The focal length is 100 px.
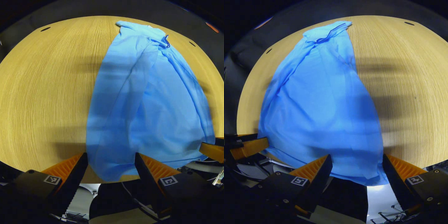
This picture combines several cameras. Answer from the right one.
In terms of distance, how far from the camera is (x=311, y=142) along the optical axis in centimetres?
16.3

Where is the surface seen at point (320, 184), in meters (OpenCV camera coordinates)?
(-0.024, 0.094, 0.087)

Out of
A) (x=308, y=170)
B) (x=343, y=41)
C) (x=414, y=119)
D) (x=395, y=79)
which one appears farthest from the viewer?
(x=343, y=41)

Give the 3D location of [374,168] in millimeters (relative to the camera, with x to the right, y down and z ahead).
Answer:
(55, 101, 123)

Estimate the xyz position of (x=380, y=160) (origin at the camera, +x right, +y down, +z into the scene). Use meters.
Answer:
(0.065, 0.085, 0.125)

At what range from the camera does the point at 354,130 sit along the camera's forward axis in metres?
0.142

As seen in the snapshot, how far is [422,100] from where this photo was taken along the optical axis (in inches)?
4.66

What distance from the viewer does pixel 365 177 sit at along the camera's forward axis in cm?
12.6

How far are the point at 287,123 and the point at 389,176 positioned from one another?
0.661 ft

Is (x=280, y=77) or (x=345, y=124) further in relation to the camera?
(x=280, y=77)

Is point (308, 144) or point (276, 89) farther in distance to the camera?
point (276, 89)

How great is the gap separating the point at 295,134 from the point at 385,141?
0.158 m

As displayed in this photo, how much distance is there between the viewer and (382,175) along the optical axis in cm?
11.7

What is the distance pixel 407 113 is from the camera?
0.126m

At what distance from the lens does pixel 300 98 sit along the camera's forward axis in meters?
0.186

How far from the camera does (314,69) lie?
0.192m

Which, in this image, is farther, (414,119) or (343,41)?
(343,41)

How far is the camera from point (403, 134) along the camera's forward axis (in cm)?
12.2

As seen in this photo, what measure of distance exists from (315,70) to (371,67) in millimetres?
114

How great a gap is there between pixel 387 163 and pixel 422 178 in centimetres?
6.4

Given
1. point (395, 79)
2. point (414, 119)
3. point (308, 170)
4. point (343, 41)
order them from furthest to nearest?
point (343, 41) > point (395, 79) > point (414, 119) > point (308, 170)

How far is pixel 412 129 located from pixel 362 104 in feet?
0.304

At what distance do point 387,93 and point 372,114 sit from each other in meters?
0.048
